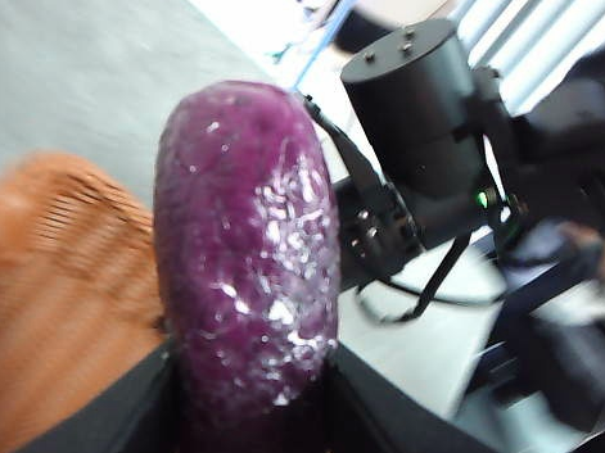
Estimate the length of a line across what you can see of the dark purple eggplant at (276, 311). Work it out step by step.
Actual span: about 3.3 cm
Opposite edges: (166, 311), (337, 311)
Span in pixels = 337 - 166 = 171 px
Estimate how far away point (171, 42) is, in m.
0.892
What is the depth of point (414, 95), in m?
0.301
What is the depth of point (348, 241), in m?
0.338
